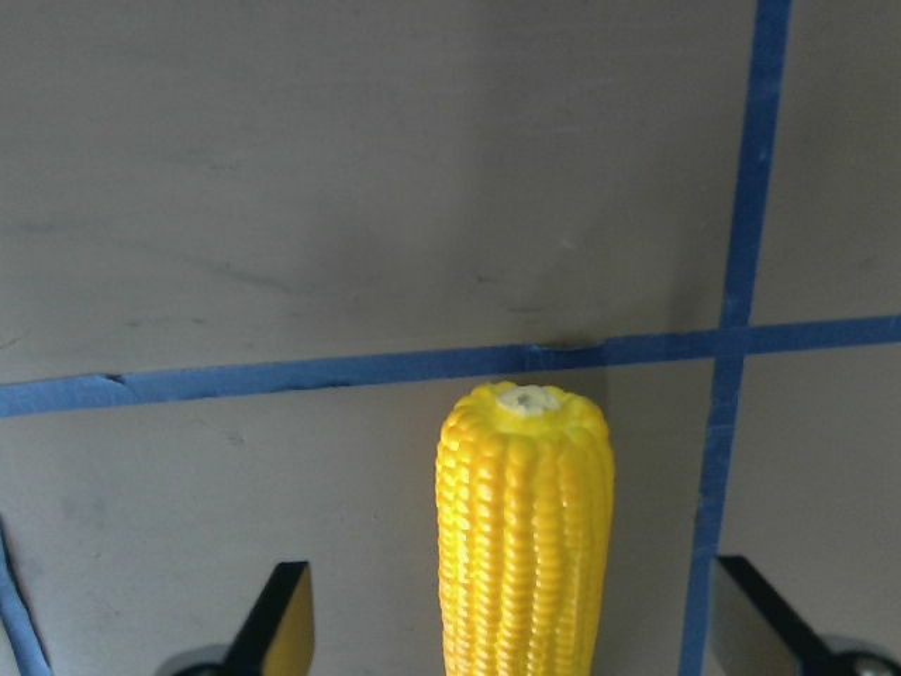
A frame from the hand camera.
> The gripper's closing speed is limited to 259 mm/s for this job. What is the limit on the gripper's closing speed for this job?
259 mm/s
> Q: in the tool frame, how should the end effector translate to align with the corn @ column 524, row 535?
6 millimeters to the right and 5 millimeters up.
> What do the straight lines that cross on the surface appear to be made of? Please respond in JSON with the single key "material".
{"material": "adhesive tape"}
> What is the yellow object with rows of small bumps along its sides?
It is an ear of corn, possibly an imitation one.
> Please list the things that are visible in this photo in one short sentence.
The photo shows an ear of corn, strips of blue tape on a greyish surface, and parts of the gripper's two fingers.
